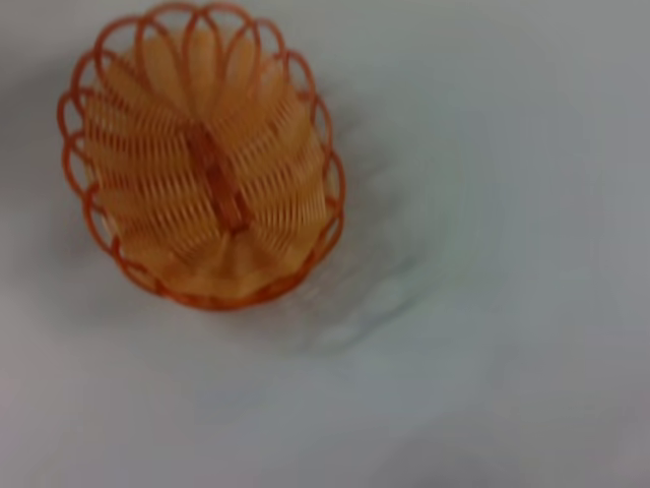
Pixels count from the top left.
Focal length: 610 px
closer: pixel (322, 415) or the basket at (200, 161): pixel (322, 415)
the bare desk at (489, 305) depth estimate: 0.293 m
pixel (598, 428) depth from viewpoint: 0.267 m
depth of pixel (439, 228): 0.312 m
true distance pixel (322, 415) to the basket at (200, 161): 0.148 m
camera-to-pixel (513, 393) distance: 0.275 m
